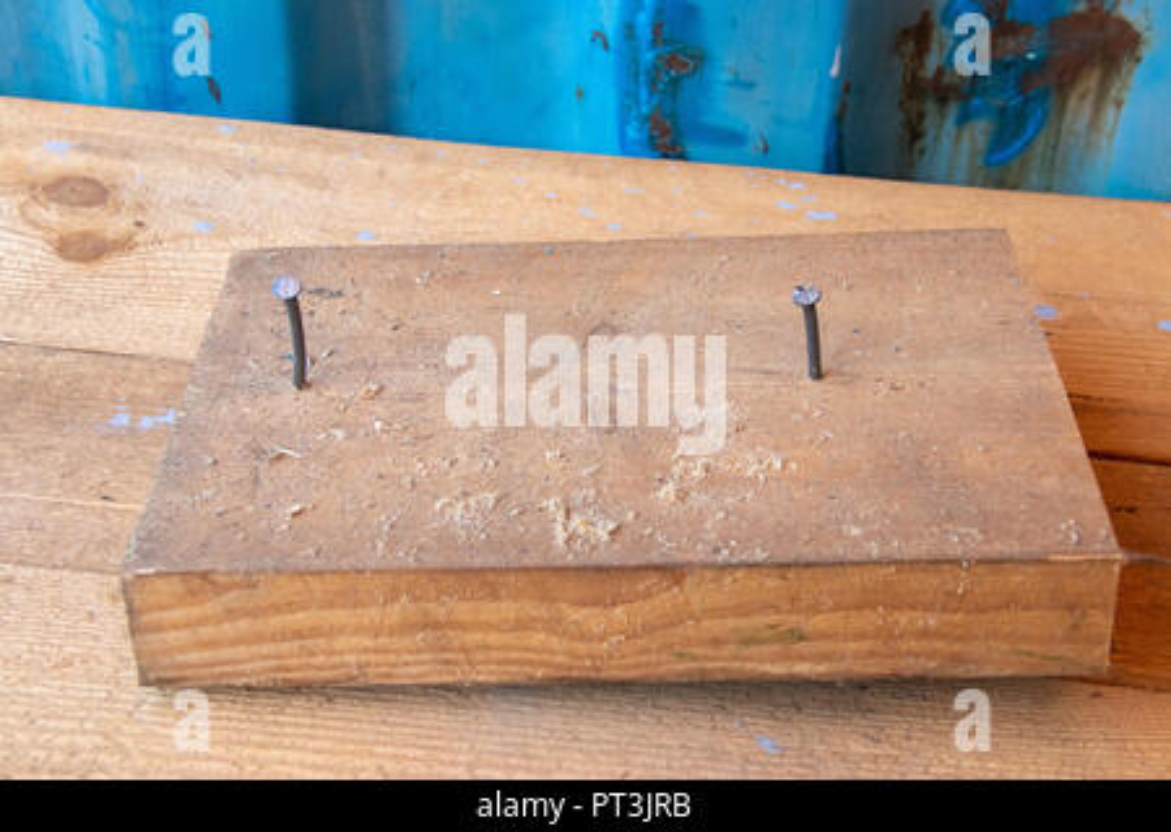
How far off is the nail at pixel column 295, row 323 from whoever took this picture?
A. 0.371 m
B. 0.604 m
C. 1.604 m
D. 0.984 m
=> B.
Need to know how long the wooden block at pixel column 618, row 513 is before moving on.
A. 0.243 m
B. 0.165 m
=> A.
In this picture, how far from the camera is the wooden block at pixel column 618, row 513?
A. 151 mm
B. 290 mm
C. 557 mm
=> C.
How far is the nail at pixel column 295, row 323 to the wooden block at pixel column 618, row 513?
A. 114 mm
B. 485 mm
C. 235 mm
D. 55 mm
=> A.
